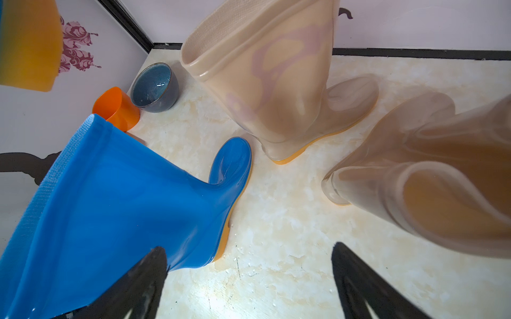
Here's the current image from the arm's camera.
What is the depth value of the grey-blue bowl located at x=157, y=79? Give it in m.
0.546 m

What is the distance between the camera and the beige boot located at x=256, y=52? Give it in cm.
16.9 cm

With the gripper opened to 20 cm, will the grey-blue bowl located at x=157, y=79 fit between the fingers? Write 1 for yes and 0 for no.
1

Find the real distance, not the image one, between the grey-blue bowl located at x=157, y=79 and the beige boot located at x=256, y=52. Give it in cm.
48.9 cm

